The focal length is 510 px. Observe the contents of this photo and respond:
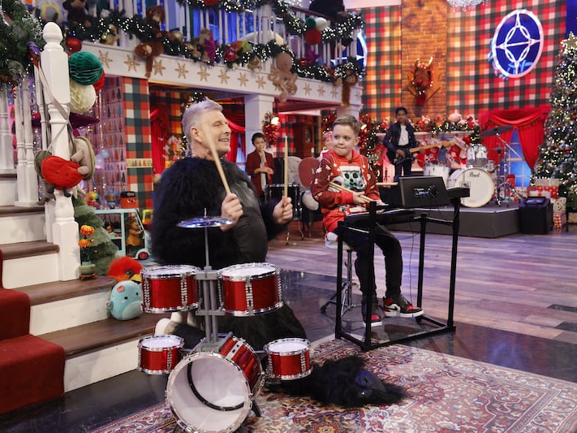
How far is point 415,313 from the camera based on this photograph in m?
3.32

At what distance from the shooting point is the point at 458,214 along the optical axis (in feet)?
10.5

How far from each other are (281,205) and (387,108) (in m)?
10.9

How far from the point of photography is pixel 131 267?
11.1 ft

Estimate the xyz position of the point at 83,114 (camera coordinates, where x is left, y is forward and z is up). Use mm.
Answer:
(1550, 3905, 766)

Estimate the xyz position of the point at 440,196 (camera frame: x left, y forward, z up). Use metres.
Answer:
(-0.87, 2.92, 0.12)

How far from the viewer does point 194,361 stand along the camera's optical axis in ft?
6.38

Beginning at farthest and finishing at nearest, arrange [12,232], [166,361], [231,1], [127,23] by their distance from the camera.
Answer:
[231,1]
[127,23]
[12,232]
[166,361]

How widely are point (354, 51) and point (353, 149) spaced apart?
7314 mm

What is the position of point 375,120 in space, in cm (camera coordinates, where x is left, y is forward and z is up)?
(-218, 1279, 240)

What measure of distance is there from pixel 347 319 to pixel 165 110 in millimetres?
8478

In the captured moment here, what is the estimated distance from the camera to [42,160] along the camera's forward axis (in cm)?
316

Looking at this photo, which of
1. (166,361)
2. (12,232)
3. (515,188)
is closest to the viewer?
(166,361)

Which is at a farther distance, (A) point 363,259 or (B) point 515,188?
(B) point 515,188

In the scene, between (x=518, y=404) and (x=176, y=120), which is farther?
(x=176, y=120)

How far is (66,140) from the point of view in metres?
3.19

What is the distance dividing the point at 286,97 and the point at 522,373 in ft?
22.3

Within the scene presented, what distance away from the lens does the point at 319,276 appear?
513cm

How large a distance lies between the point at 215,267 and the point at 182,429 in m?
0.70

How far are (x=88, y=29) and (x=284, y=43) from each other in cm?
338

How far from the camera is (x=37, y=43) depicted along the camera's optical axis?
3.44 m

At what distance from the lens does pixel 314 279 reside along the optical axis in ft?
16.3

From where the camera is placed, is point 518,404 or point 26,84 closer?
point 518,404
